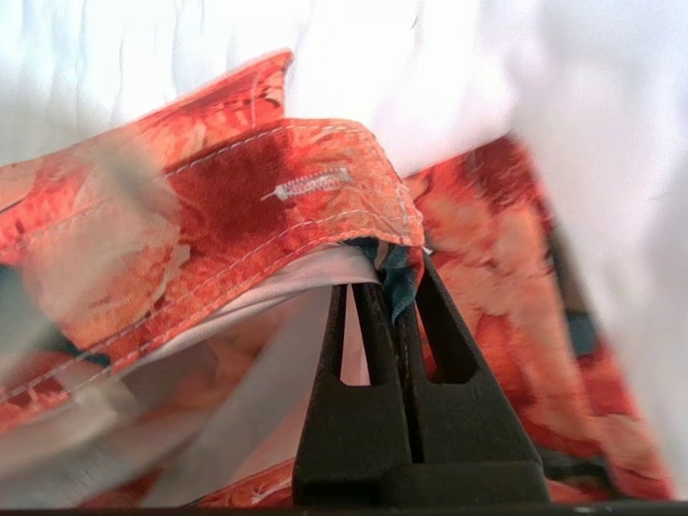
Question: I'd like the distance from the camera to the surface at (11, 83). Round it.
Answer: 0.45 meters from the camera.

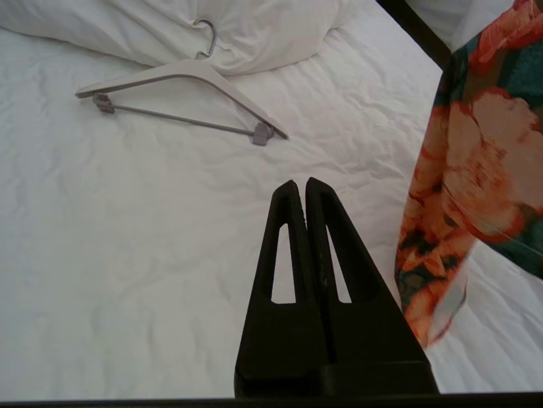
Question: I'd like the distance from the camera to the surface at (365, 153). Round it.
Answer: 0.78 meters from the camera.

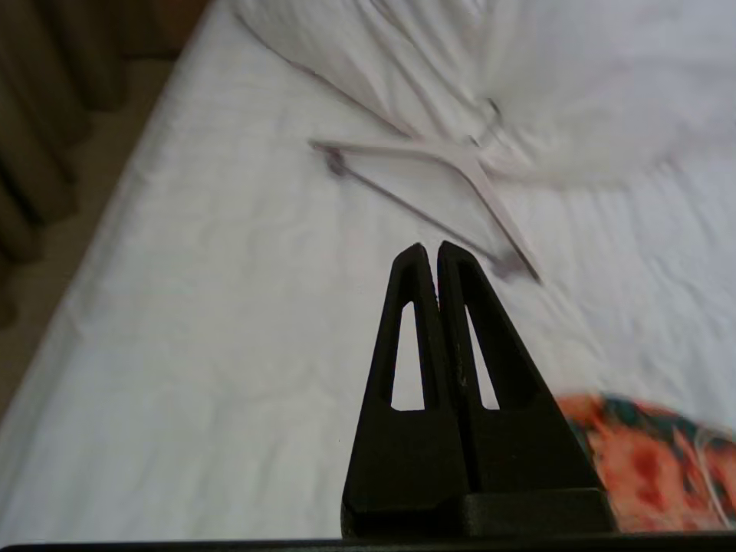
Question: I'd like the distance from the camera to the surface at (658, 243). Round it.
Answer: 0.82 meters from the camera.

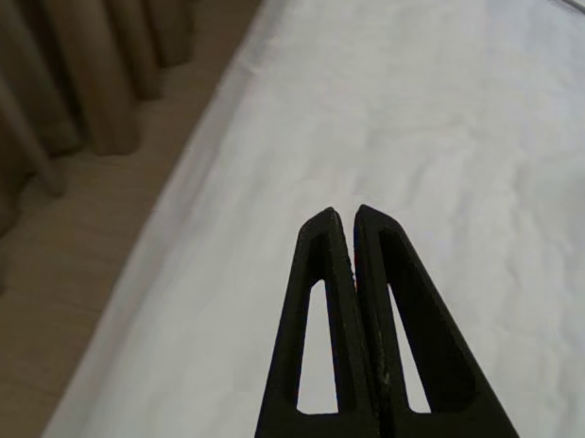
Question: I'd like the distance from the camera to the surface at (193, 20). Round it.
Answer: 2.03 meters from the camera.

